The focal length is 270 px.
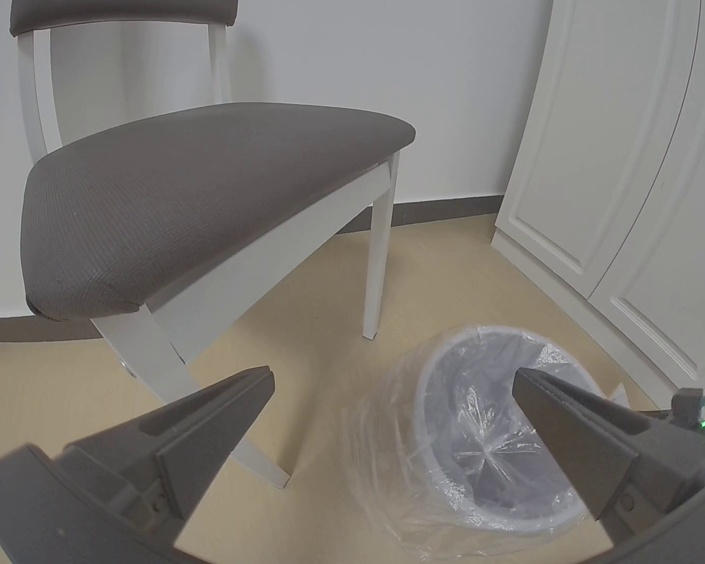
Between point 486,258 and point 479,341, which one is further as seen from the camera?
point 486,258

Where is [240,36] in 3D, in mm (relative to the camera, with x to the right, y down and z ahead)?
(-282, -539, 428)

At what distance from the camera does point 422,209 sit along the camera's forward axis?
36.49 inches

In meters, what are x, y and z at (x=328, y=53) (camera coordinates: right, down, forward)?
(-0.078, -0.553, 0.507)

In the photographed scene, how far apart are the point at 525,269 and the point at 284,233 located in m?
0.825

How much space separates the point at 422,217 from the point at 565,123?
1.904ft

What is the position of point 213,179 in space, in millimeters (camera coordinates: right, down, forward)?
(-71, -48, 119)

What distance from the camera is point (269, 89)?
535 millimetres

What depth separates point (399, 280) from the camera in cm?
72.9

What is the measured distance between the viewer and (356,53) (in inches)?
20.48

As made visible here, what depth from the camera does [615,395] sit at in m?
0.358

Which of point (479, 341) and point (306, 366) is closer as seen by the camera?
point (479, 341)

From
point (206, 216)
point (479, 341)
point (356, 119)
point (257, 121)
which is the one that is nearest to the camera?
point (206, 216)

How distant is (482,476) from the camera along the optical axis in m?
0.279

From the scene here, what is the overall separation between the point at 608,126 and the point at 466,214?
26.19 inches

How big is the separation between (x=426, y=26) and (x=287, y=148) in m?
0.723

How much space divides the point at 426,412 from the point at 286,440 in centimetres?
29.4

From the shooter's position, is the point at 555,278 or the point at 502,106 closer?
the point at 555,278

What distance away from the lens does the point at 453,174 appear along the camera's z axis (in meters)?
0.864

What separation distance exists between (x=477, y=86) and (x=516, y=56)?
215 mm

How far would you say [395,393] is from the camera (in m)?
0.274

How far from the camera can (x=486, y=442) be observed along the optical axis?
306 mm

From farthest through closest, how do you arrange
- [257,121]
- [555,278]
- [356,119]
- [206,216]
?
[555,278] → [356,119] → [257,121] → [206,216]
